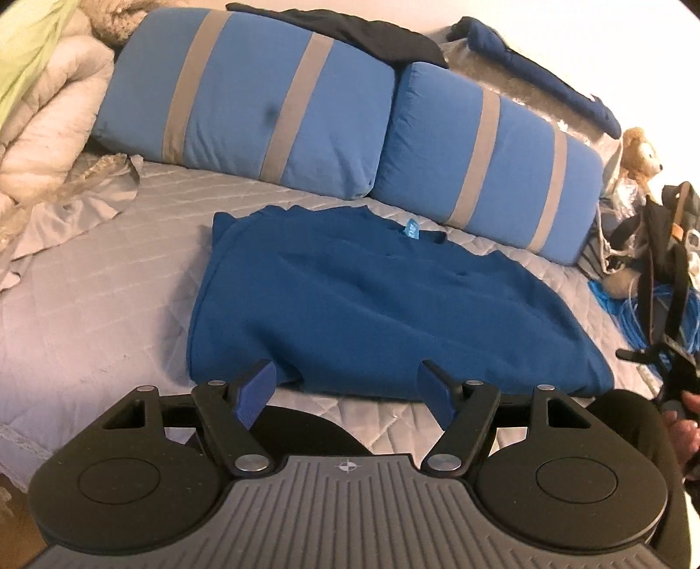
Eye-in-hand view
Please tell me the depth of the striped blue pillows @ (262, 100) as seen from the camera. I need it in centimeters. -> 47.3 centimeters
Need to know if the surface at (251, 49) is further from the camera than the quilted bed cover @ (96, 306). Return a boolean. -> true
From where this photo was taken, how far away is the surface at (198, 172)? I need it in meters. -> 0.518 meters
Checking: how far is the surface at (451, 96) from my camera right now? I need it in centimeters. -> 53.0 centimeters
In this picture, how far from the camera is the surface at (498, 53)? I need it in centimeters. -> 51.1 centimeters
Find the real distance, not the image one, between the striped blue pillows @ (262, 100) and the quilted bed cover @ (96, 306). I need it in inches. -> 16.7 inches
